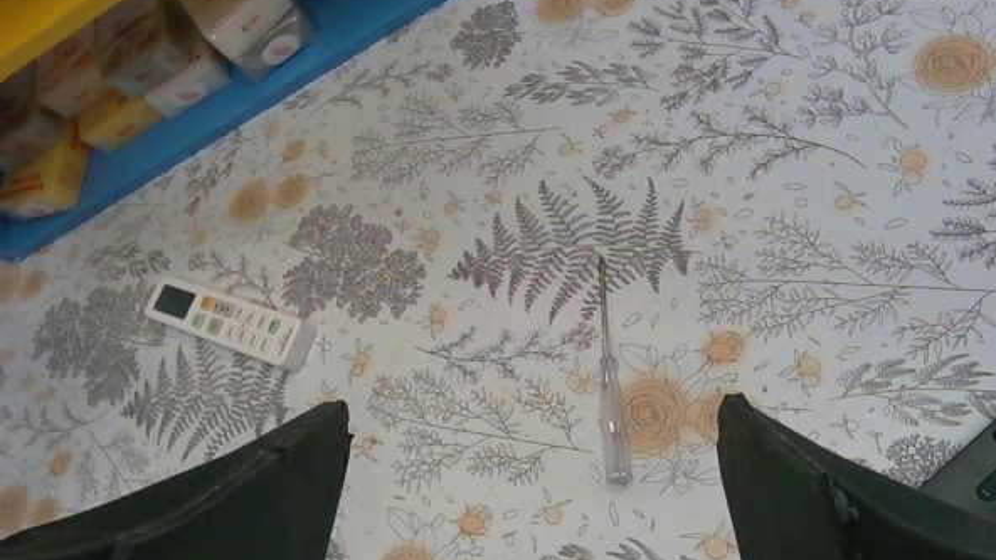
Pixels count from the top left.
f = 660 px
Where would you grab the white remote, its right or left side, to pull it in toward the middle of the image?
Right.

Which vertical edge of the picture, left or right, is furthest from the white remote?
Right.

